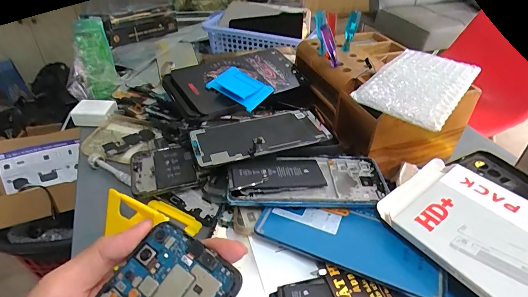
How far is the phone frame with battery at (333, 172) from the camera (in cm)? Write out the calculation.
Edge pixels: (227, 193), (387, 193)
True span ≈ 16.6 cm
Span in pixels = 387 - 227 = 160 px
Focal length ≈ 330 px
Depth = focal length * true span / span in pixels = 330 * 16.6 / 160 = 34.2 cm
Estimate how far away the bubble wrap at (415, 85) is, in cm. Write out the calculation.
Edge pixels: (350, 95), (481, 70)
True span ≈ 14.9 cm
Span in pixels = sqrt((481 - 350)^2 + (95 - 70)^2) = 133 px
Depth = focal length * true span / span in pixels = 330 * 14.9 / 133 = 37.0 cm
